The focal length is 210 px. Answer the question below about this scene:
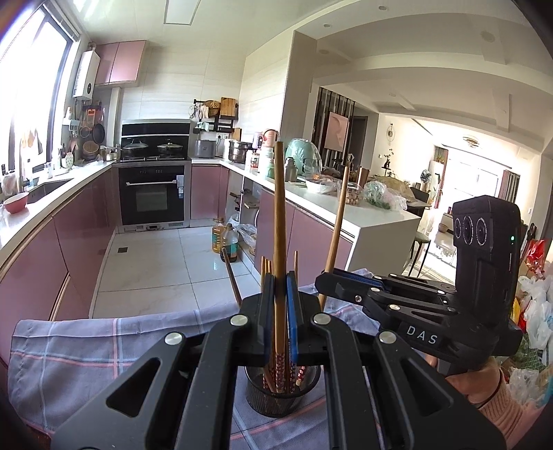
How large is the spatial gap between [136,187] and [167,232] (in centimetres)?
61.7

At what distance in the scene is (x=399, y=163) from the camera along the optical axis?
456.9 cm

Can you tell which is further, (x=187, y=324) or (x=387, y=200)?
(x=387, y=200)

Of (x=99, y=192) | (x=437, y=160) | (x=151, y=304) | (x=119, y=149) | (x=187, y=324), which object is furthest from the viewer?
(x=437, y=160)

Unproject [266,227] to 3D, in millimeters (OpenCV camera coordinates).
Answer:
(-75, 22, 1434)

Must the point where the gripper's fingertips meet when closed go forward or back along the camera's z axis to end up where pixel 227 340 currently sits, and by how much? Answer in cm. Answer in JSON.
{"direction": "back", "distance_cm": 6.4}

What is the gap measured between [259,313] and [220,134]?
113.28 inches

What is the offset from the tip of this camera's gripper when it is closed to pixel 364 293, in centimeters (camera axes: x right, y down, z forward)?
(6.3, 1.5, 0.9)

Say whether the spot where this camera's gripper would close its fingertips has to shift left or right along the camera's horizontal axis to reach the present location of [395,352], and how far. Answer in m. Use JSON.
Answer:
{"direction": "right", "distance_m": 0.041}

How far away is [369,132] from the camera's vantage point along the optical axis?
13.305 ft

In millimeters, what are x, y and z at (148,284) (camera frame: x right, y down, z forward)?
(-986, 461, 1355)

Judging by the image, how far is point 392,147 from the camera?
4299 mm

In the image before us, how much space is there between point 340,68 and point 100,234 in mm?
3410

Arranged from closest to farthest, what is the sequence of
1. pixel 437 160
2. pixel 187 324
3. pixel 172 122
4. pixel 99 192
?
pixel 187 324
pixel 99 192
pixel 172 122
pixel 437 160

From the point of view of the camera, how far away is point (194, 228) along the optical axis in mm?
2363

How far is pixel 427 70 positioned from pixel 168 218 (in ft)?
10.801

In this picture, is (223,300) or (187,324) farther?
(223,300)

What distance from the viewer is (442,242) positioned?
3.348 m

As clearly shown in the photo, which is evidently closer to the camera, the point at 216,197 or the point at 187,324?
the point at 187,324

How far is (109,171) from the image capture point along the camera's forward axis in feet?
5.225

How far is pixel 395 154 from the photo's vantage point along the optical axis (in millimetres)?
4394

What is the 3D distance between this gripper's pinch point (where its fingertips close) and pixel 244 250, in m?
1.759

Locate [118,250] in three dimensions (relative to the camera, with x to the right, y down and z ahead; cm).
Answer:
(-154.9, 25.9, 162.0)

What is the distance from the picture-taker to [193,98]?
2237 mm

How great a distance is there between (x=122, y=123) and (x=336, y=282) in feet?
9.294

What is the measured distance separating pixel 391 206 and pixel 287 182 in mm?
671

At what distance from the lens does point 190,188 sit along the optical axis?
85.85 inches
